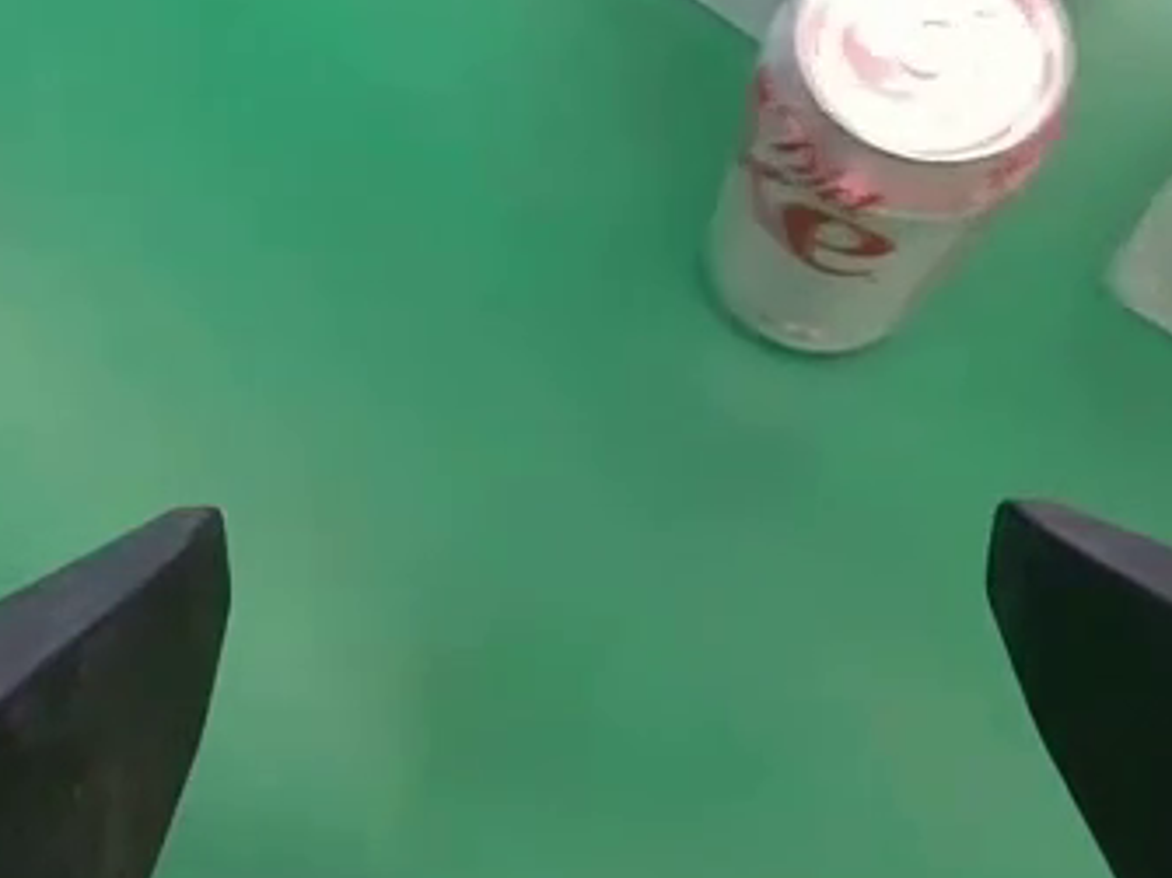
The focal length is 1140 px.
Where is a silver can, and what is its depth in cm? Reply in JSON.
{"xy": [911, 82], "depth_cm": 22.9}
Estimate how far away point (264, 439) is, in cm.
33.5
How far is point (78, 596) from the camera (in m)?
0.084
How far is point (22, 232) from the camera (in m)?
0.355
